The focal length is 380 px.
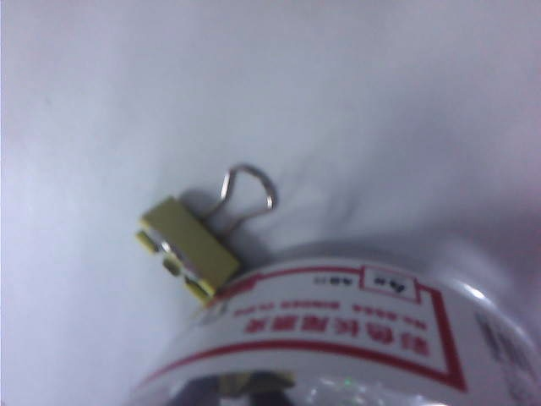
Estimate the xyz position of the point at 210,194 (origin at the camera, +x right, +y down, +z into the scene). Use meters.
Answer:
(-0.017, -0.002, 0.099)

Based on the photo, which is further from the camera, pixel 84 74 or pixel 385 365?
pixel 84 74

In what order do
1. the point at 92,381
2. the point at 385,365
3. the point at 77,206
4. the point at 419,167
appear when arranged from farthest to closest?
the point at 92,381 > the point at 77,206 > the point at 419,167 > the point at 385,365

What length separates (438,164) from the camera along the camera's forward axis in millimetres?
83

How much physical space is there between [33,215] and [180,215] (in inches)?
2.03

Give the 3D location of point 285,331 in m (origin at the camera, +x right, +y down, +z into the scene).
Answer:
(0.002, 0.024, 0.071)

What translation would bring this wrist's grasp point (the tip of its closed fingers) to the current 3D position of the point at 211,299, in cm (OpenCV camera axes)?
(-0.7, -1.3, 0.1)

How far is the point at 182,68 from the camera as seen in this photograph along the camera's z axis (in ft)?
0.299

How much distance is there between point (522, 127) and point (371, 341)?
0.052 meters

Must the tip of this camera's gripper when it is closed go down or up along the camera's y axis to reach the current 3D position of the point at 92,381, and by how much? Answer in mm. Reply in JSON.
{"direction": "down", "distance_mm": 24}

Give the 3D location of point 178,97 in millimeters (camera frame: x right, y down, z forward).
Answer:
(-23, -25, 93)

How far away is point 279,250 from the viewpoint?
0.099 m

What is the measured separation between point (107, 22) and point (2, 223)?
7.3 centimetres

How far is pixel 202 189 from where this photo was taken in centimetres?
9.9

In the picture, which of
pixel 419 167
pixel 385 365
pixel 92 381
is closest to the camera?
pixel 385 365

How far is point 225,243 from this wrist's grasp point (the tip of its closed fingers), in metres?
0.027

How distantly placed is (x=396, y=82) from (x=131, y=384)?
12.1 cm

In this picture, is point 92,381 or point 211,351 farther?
point 92,381

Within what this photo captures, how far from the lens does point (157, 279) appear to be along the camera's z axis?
0.111 m

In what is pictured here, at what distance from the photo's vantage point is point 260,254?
10.0 centimetres

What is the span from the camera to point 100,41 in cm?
9.4

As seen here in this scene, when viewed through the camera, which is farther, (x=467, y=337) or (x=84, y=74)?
(x=84, y=74)

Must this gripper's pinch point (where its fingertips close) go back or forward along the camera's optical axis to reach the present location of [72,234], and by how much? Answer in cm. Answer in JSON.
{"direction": "forward", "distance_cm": 1.9}

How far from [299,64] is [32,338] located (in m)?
0.127

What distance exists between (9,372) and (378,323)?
144 mm

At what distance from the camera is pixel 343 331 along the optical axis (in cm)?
6.8

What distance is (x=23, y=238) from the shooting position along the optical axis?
0.120 m
